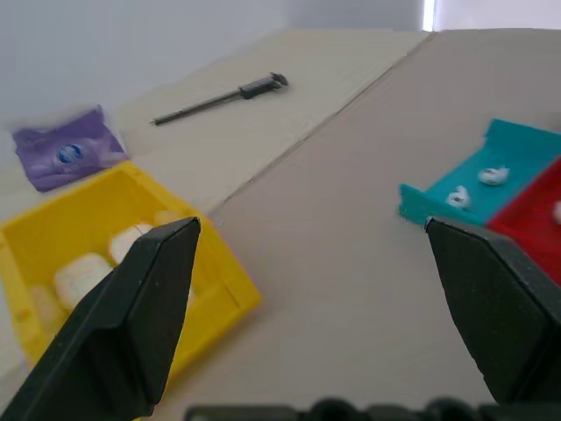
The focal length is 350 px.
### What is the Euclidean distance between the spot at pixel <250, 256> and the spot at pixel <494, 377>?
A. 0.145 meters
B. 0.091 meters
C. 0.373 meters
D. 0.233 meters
D.

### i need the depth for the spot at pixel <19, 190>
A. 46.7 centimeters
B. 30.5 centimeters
A.

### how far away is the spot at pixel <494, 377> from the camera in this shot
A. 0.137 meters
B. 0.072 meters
B.

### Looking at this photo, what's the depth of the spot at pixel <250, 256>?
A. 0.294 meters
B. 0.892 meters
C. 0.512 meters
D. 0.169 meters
A.

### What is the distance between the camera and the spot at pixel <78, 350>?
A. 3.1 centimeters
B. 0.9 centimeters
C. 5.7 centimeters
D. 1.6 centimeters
C.

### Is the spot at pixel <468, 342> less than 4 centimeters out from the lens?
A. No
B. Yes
A.

